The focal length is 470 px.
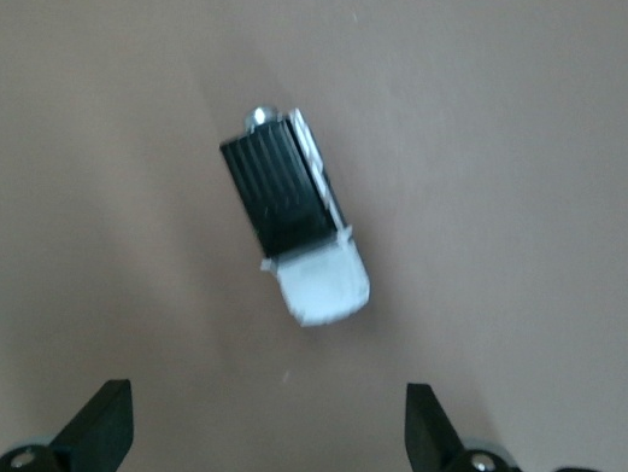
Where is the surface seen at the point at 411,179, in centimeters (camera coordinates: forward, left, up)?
(29.4, -6.1, 3.6)

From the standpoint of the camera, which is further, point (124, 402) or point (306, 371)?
point (306, 371)

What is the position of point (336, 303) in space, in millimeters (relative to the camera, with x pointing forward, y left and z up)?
(265, -13, -38)

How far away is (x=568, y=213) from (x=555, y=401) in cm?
12.2

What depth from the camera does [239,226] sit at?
1.006 feet

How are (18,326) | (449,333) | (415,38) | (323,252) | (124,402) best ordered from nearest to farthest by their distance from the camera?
(124,402) → (323,252) → (415,38) → (449,333) → (18,326)

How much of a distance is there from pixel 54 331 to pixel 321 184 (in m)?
0.23

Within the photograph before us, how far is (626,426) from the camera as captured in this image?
11.90 inches

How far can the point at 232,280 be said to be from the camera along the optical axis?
311 mm

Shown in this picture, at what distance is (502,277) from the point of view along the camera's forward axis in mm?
297

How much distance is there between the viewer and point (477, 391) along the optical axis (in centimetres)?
30.7

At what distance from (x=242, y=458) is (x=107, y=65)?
282 millimetres

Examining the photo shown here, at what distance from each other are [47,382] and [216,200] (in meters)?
0.18

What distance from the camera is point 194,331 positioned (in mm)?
318

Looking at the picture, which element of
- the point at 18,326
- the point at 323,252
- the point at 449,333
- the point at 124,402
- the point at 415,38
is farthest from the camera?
the point at 18,326

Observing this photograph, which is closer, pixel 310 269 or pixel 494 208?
pixel 310 269

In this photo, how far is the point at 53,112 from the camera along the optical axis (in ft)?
1.01

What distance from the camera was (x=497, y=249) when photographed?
295 mm

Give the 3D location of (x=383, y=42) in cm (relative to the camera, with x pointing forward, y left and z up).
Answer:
(28.5, -4.3, 11.9)

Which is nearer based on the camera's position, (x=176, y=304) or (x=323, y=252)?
(x=323, y=252)

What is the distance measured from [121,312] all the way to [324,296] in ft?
0.50

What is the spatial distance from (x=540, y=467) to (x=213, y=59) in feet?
1.12

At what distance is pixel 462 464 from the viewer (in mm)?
107
